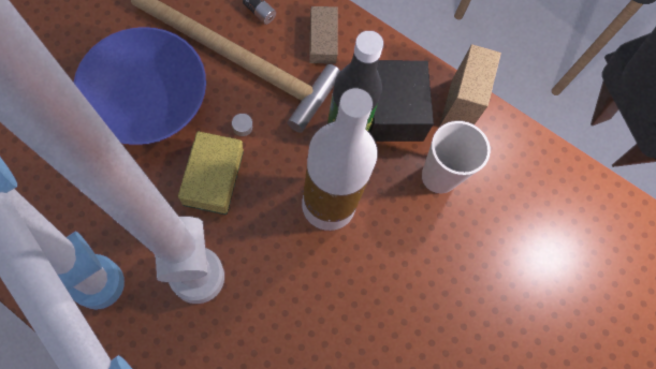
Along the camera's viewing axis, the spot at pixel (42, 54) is 27.1 cm out.
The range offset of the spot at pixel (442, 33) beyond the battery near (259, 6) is 97.6 cm.
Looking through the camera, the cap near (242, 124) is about 84.7 cm away.
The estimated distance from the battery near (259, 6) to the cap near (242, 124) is 19.6 cm.
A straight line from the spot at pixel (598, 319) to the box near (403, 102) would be 39.4 cm long.
